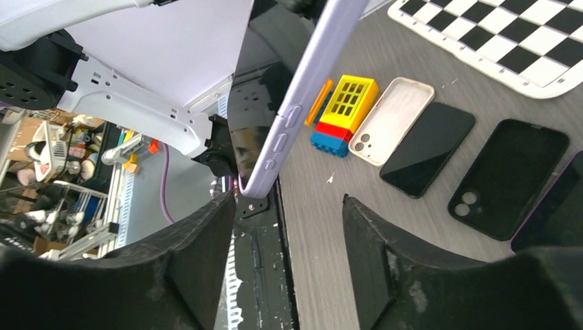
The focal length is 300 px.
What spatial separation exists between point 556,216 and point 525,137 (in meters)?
0.10

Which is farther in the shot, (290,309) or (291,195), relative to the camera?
(291,195)

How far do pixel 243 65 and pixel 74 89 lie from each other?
29.8 centimetres

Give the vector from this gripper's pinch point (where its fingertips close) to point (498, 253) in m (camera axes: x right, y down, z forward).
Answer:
(0.245, 0.086, 0.196)

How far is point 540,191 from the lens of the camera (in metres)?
0.34

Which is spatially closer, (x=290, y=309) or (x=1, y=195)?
(x=290, y=309)

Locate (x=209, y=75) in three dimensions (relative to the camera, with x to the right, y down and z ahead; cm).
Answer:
(-22.1, -23.7, 78.2)

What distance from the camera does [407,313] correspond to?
65mm

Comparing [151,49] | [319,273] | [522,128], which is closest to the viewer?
[522,128]

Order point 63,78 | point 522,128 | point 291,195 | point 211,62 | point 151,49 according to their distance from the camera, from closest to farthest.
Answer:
point 63,78 → point 522,128 → point 291,195 → point 151,49 → point 211,62

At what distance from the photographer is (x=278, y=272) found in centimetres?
49.2

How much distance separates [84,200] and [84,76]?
2435mm

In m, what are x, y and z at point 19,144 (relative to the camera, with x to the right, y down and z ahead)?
(-2.392, -0.192, 2.573)

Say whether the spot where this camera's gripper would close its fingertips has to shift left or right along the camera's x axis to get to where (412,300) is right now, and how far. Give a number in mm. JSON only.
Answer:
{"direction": "right", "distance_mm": 28}

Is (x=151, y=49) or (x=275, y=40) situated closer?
(x=275, y=40)

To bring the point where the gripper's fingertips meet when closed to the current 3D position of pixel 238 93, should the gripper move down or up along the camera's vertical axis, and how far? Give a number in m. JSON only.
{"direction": "up", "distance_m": 0.058}

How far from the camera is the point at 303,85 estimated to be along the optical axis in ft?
0.33

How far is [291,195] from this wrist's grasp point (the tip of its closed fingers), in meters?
0.39

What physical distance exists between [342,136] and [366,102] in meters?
0.07

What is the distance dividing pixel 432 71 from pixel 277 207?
35.1 centimetres

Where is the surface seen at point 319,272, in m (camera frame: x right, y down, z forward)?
(0.040, 0.164, 0.456)

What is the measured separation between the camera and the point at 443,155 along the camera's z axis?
1.367 feet

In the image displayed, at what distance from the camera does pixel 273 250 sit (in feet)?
1.69

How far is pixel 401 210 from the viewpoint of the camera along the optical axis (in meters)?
0.43

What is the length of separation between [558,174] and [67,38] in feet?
1.98

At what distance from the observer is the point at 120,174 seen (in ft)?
2.95

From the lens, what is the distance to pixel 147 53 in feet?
2.27
